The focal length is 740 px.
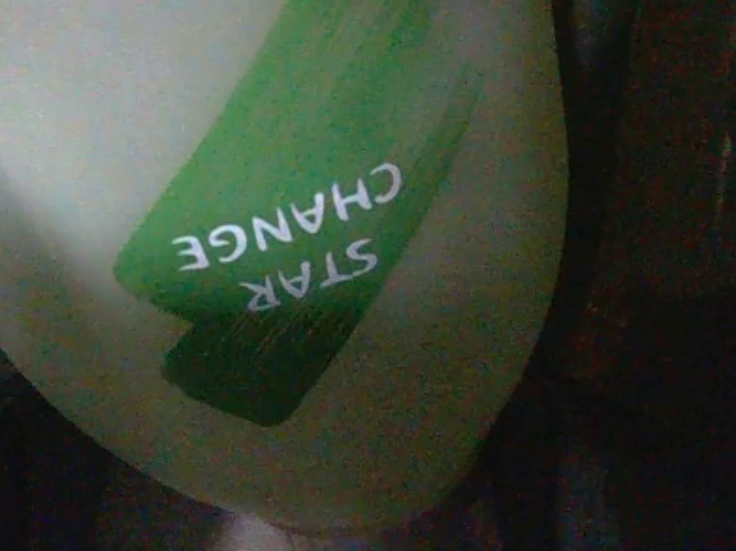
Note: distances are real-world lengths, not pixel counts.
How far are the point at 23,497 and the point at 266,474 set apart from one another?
0.032 metres

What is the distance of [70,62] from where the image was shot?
7.3 centimetres

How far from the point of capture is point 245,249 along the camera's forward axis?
3.28 inches

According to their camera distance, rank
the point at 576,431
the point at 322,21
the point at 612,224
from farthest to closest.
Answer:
1. the point at 612,224
2. the point at 576,431
3. the point at 322,21

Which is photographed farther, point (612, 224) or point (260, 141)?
point (612, 224)

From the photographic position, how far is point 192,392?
0.302ft

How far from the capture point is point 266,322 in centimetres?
8.8

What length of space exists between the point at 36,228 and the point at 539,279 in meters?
0.063

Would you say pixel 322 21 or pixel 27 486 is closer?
pixel 322 21

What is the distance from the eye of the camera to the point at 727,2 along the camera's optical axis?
0.336 ft

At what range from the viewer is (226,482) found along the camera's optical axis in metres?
0.100

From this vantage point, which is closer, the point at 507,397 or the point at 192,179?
the point at 192,179

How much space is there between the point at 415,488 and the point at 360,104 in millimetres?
56

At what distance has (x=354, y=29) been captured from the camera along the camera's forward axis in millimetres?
74

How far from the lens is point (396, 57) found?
0.252 ft

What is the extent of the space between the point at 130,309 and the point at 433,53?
1.79 inches

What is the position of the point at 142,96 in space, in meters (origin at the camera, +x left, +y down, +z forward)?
(0.023, -0.018, 0.075)

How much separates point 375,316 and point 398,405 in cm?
1.4

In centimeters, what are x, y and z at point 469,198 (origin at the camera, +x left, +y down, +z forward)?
(-1.2, -0.9, 8.8)

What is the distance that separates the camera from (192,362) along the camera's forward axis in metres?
0.090

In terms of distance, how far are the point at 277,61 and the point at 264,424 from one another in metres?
0.046

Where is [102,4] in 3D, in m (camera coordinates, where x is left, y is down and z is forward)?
(0.026, -0.026, 0.070)

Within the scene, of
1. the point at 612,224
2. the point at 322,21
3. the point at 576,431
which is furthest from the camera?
the point at 612,224
